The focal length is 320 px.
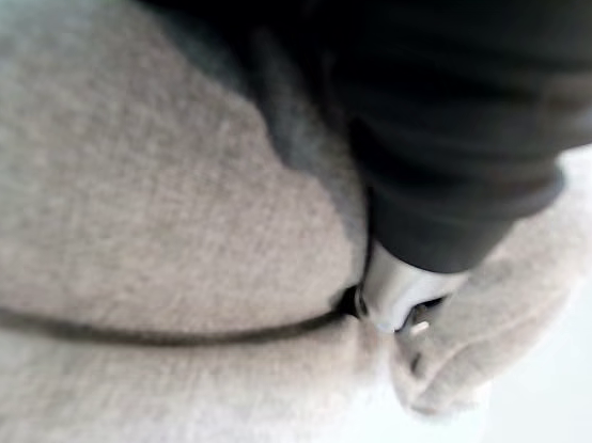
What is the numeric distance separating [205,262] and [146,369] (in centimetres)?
2.6

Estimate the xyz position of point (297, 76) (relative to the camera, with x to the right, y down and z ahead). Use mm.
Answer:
(0, -31, 69)

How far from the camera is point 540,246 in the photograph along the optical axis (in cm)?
8.0

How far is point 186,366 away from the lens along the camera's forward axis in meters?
0.07

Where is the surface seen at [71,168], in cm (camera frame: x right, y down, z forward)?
(-4.2, -1.0, 6.3)

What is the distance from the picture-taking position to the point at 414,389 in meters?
0.11

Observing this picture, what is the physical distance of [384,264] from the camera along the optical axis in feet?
0.25

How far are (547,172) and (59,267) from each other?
98mm

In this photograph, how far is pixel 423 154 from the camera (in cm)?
6.0

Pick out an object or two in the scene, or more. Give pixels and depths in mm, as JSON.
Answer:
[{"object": "grey cloth", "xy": [115, 179], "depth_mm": 63}]

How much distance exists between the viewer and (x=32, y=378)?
67 millimetres

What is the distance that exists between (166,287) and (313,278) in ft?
0.10

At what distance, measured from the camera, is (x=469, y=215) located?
6.3 centimetres

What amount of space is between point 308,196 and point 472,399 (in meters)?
0.09

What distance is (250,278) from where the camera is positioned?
72 millimetres
